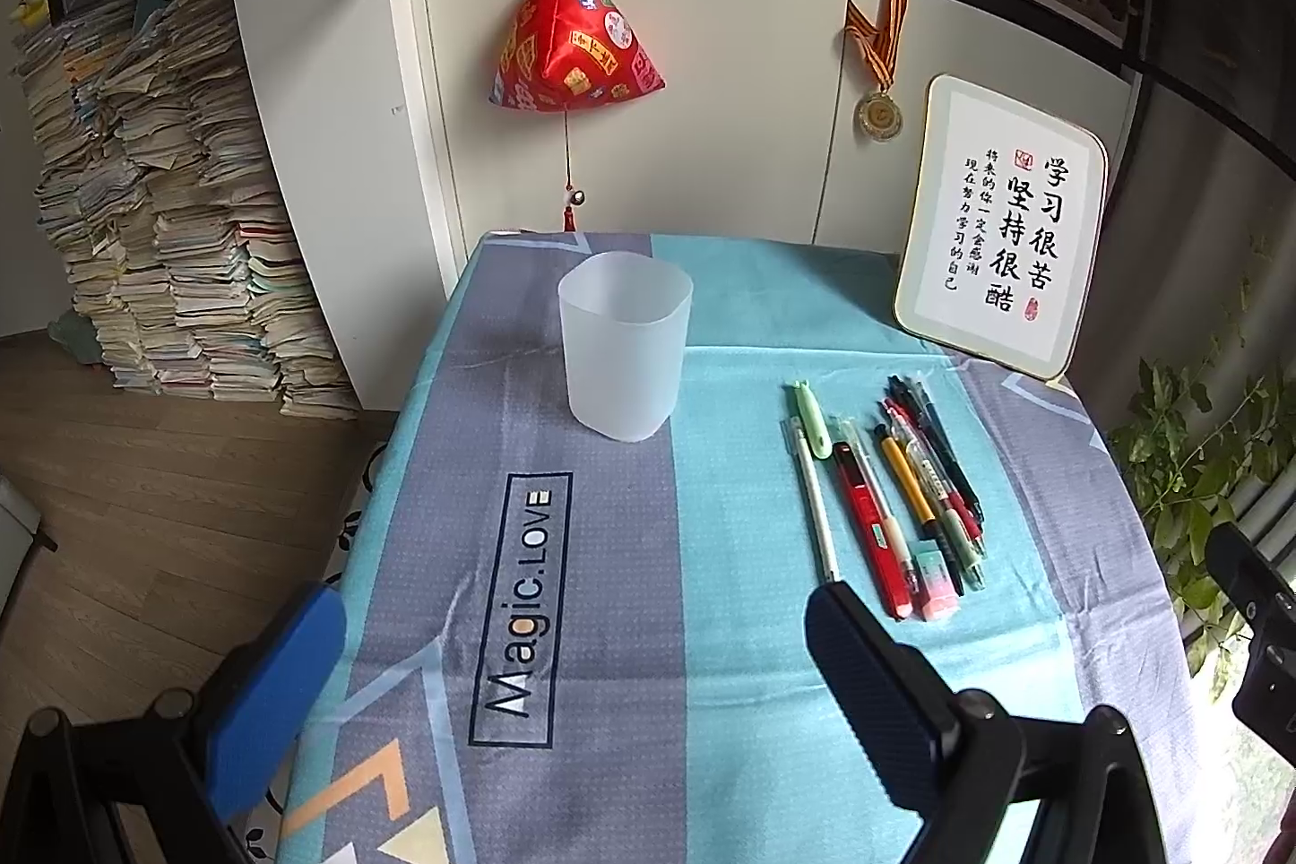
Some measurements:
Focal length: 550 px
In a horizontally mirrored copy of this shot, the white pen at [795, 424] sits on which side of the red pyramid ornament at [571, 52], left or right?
left
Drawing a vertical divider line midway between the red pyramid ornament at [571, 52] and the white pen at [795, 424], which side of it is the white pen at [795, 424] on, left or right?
right
